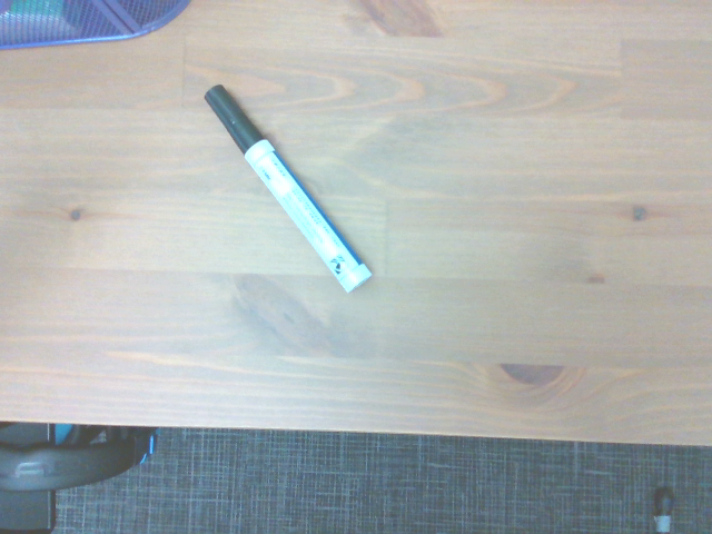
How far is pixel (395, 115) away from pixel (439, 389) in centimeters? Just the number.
15.7
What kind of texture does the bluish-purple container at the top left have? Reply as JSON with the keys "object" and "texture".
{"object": "bluish-purple container", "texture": "mesh"}
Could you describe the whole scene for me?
The camera looks down on a wooden surface with a marker lying on it and part of a bluish-purple container at the top left corner. Below the edge of the wood there is a grey woven-looking floor, with part of a black object at the bottom left and a small dark and white item at the bottom right.
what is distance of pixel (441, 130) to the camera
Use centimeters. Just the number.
38.4
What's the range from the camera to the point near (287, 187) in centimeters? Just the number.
37.0
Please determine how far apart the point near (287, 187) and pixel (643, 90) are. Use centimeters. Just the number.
20.7
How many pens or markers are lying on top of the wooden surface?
Just one
